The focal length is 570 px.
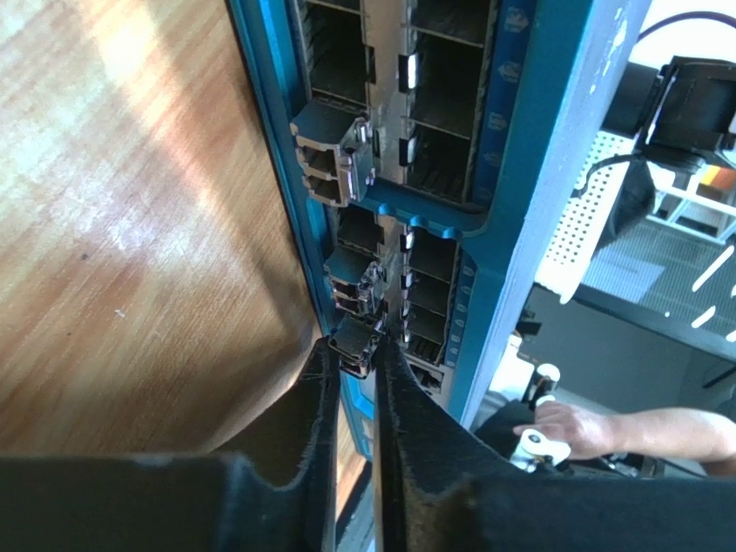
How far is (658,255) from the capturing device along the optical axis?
392.9cm

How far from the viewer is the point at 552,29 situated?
5.8 centimetres

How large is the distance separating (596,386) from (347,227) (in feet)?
13.050

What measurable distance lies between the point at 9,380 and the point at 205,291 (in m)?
0.035

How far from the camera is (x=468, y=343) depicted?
0.125 metres

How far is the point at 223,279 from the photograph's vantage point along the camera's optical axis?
98mm

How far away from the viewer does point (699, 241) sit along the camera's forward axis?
382.3cm

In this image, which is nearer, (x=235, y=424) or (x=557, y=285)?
(x=235, y=424)

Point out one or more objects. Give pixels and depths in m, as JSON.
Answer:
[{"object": "plug", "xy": [356, 339], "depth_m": 0.133}]

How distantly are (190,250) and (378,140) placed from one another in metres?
0.033

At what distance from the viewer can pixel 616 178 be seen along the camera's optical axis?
0.835 metres

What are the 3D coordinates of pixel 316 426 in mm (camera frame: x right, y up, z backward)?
(-8, -24, -88)

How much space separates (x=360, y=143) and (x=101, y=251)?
0.038 m

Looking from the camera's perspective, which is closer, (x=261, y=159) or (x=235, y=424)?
(x=261, y=159)

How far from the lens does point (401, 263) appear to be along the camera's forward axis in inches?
4.49

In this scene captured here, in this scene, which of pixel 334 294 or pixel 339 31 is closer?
pixel 339 31

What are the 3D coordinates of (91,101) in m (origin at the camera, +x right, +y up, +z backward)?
(-0.029, 0.018, -0.059)

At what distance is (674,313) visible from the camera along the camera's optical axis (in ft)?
12.228
